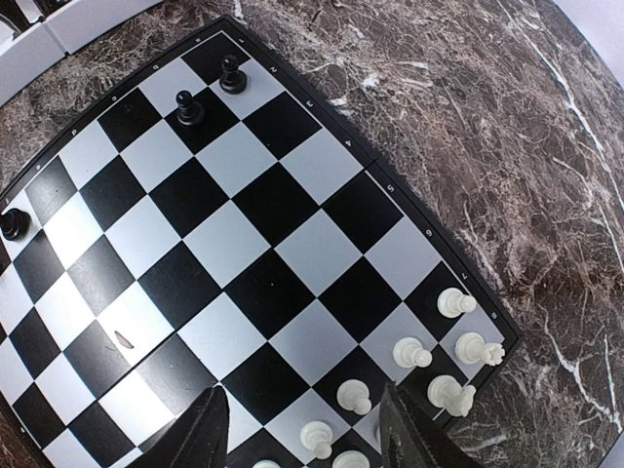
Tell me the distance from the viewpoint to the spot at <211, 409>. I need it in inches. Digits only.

3.2

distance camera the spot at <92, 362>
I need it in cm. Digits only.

14.2

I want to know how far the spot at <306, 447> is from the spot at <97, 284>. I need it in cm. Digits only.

13.3

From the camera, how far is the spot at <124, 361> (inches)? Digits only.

5.7

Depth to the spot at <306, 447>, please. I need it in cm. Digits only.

14.2

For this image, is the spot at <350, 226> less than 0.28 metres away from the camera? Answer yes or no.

yes

